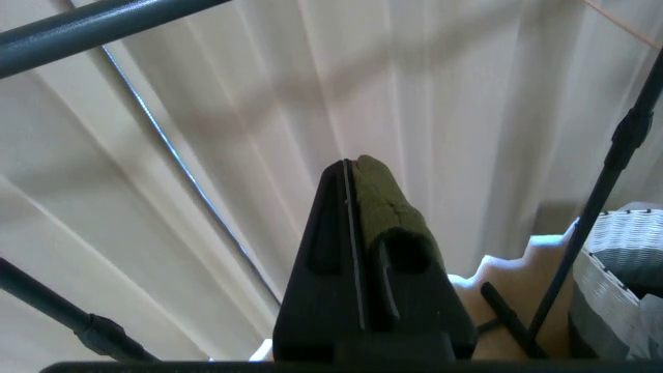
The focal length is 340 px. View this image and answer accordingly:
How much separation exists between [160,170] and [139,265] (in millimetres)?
247

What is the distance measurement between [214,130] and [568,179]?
3.036 ft

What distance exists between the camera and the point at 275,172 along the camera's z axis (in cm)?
64.4

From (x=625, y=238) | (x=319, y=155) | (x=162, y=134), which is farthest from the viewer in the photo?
(x=625, y=238)

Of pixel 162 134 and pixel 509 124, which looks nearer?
pixel 162 134

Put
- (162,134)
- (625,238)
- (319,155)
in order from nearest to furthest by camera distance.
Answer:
(162,134)
(319,155)
(625,238)

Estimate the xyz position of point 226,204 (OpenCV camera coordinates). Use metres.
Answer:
(-0.186, 0.031, 0.624)

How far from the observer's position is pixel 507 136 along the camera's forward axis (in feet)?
2.42

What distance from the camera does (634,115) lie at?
1.374 ft

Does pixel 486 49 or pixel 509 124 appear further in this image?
pixel 509 124

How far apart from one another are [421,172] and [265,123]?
1.236ft

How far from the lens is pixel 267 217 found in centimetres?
71.2

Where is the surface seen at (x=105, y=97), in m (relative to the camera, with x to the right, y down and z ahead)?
(-0.309, -0.126, 0.466)

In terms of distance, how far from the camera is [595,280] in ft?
2.26

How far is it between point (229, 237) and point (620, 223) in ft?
2.80

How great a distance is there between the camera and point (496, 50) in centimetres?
58.9

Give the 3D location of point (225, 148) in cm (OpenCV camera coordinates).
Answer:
(-17.3, -6.7, 57.2)

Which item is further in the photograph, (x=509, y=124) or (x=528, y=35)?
(x=509, y=124)

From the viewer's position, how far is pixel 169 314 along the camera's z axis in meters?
0.79

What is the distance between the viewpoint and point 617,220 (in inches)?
28.86

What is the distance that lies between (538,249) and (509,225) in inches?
10.96

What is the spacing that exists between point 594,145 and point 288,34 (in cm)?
83.4

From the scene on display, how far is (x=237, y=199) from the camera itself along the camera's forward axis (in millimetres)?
638
